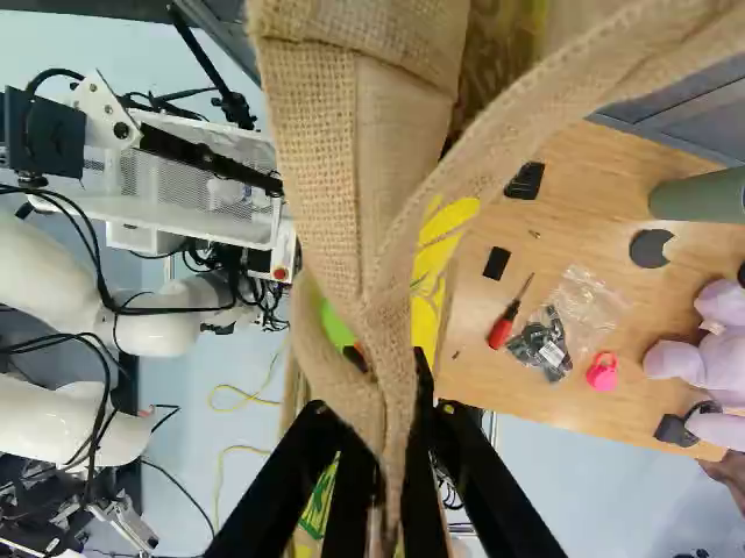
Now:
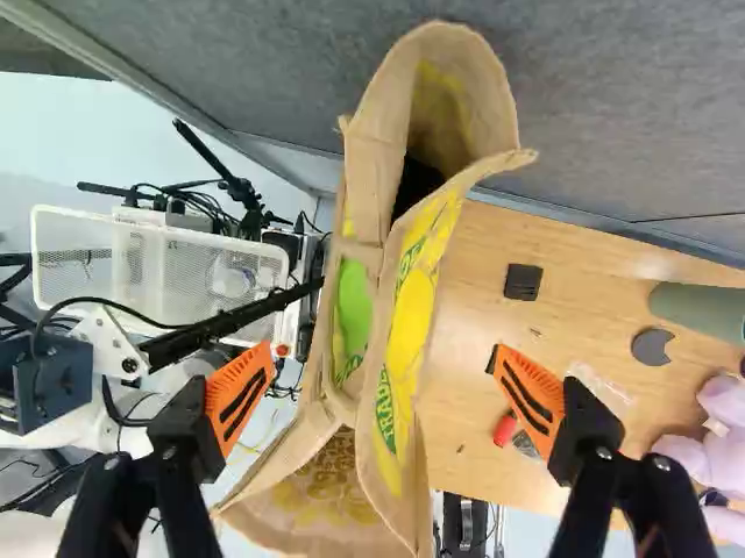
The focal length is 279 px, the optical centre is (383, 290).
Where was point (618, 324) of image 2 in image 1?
[618, 227]
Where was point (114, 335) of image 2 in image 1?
[107, 100]
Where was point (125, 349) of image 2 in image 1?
[116, 115]
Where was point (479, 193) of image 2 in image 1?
hidden
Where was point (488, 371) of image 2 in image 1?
[486, 274]
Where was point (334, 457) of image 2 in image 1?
hidden
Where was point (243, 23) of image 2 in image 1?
out of view
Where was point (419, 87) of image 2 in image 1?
out of view
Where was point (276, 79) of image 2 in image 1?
out of view
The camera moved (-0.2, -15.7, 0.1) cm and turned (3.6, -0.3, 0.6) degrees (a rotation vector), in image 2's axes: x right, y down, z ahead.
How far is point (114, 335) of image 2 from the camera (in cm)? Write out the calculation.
Match in image 1: (107, 100)
Lens distortion: too large to triangulate
Estimated depth ~ 20.3 cm
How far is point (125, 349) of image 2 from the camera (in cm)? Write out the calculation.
Match in image 1: (116, 115)
Lens distortion: too large to triangulate
Estimated depth ~ 20.3 cm
